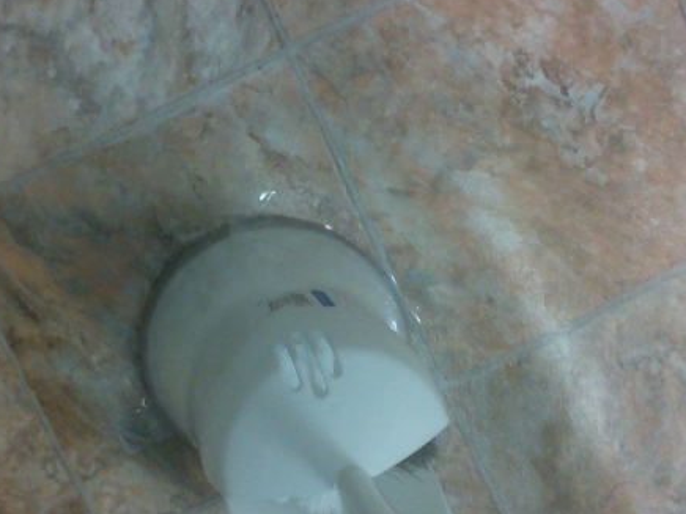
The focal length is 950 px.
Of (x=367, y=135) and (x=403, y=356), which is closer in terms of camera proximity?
(x=403, y=356)

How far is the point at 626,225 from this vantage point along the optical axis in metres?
0.521

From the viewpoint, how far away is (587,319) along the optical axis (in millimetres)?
525

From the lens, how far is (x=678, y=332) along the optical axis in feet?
1.758

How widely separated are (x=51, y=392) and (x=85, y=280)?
0.061 m

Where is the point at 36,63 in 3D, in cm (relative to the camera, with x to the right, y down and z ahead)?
(-14.8, -9.4, 45.5)

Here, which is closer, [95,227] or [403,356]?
[403,356]

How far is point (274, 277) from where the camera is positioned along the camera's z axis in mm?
421

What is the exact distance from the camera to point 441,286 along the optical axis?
0.510 m

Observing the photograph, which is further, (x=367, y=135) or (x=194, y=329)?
(x=367, y=135)

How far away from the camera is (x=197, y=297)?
440 mm

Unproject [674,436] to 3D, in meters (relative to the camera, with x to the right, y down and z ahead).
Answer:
(0.182, 0.099, 0.544)

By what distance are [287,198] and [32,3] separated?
0.508ft

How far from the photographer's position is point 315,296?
398 mm

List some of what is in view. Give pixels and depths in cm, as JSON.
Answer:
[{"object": "holder", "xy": [266, 340], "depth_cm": 35.5}]

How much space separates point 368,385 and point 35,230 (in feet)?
0.718

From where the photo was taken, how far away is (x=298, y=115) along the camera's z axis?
481 millimetres

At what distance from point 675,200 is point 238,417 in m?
0.298
